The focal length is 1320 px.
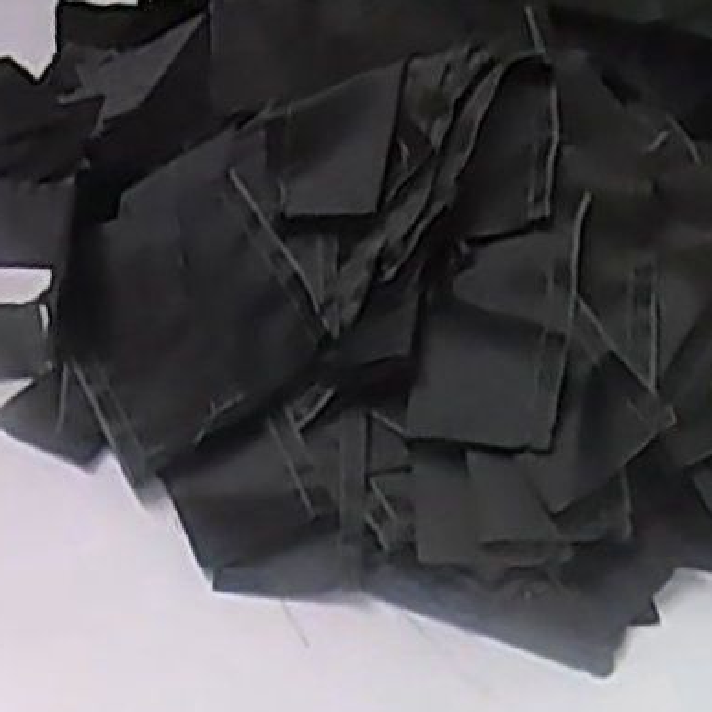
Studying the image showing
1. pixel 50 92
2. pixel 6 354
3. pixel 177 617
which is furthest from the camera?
pixel 50 92

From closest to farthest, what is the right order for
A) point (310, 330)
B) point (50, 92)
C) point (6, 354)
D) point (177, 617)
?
point (177, 617), point (310, 330), point (6, 354), point (50, 92)

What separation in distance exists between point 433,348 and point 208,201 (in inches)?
5.32

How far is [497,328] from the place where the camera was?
513 mm

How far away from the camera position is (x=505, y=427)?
19.27 inches

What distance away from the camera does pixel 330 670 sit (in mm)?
460

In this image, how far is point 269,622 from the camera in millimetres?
475

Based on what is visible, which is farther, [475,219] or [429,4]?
[429,4]

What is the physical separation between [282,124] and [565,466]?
0.189 metres

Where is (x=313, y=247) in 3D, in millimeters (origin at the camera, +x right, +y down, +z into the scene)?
(-18, -45, 546)

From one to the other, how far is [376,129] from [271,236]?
65 millimetres

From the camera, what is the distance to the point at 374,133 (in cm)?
52.8

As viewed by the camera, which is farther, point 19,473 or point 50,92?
point 50,92

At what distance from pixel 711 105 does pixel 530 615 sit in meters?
0.267

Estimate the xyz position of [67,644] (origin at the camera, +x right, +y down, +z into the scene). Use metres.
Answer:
(-0.101, 0.101, 0.457)

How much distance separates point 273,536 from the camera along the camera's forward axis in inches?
19.30

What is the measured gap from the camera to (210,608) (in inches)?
18.82

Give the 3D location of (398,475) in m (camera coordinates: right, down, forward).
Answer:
(0.016, 0.045, 0.501)

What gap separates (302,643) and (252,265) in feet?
0.545

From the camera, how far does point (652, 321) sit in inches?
20.05

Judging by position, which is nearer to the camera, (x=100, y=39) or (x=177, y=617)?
(x=177, y=617)

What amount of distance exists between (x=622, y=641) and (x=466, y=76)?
22.2 cm

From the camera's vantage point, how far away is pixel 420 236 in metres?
0.521
